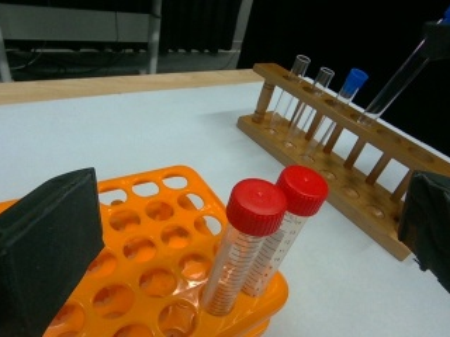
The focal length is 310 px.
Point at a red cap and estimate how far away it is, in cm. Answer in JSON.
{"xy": [256, 205], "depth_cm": 10.7}
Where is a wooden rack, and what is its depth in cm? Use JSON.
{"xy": [370, 205], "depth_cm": 30.5}
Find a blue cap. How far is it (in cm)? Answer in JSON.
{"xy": [357, 76], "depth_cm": 27.5}
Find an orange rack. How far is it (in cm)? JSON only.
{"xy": [132, 299], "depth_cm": 14.6}
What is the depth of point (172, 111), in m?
0.397
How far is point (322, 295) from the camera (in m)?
0.227
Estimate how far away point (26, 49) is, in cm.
181.0
